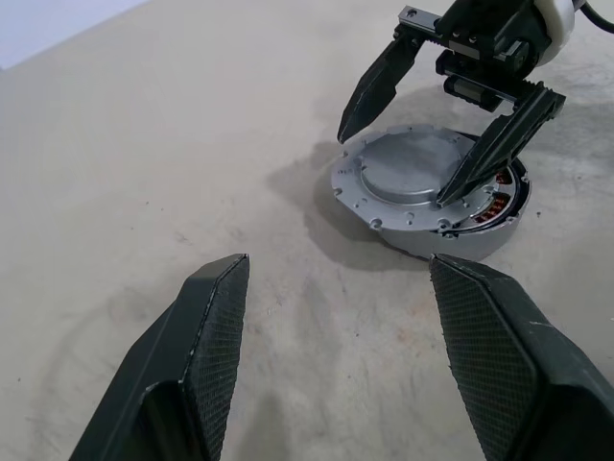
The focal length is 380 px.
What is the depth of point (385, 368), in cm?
17.1
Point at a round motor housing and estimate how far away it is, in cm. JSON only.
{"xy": [389, 178], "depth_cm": 21.3}
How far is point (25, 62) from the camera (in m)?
0.50
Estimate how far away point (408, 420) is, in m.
0.15
